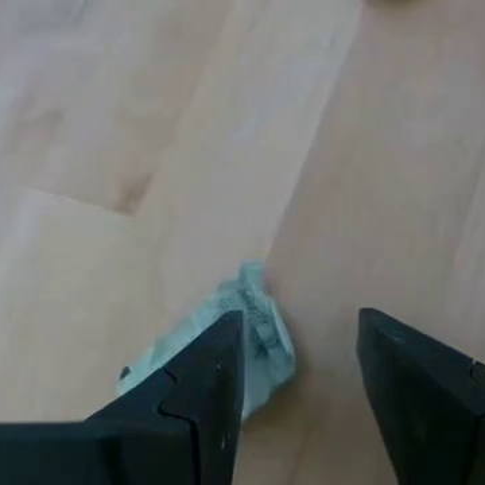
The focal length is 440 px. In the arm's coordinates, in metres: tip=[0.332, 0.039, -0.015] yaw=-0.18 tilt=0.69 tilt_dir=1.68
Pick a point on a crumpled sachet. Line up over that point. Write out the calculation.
Crumpled sachet: pixel (267, 353)
Where the gripper would land: (298, 323)
Offset right in the picture ≈ -0.008 m
Offset up in the picture ≈ -0.008 m
Picture right, in the arm's axes = (cos(yaw), sin(yaw)) = (cos(-0.18), sin(-0.18)) = (0.984, -0.179)
Picture up, in the arm's axes = (-sin(yaw), cos(yaw)) = (0.179, 0.984)
Move = offset right × picture right + offset up × picture up = -0.008 × (0.984, -0.179) + (-0.008) × (0.179, 0.984) = (-0.009, -0.006) m
New position = tip + move = (0.332, 0.039) + (-0.009, -0.006) = (0.323, 0.033) m
Length of the move = √((-0.009)² + (-0.006)²) = 0.011 m
Already lined up (within 0.02 m)? 0.011 < 0.02, so yes
